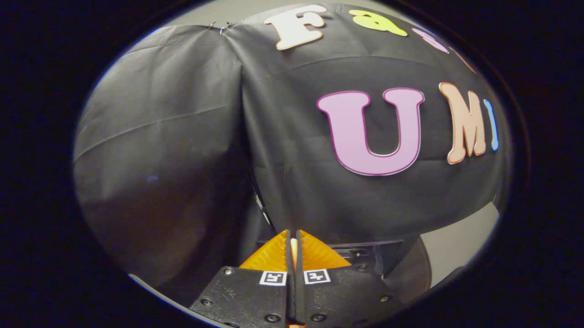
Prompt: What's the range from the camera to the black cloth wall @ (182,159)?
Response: 24.4 centimeters

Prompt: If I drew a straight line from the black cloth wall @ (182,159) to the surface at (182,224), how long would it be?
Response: 16.3 centimeters

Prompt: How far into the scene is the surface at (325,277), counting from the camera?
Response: 5.9 centimeters

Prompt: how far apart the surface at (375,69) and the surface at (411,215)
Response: 56.9 centimeters

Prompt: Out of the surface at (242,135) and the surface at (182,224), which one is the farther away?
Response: the surface at (242,135)

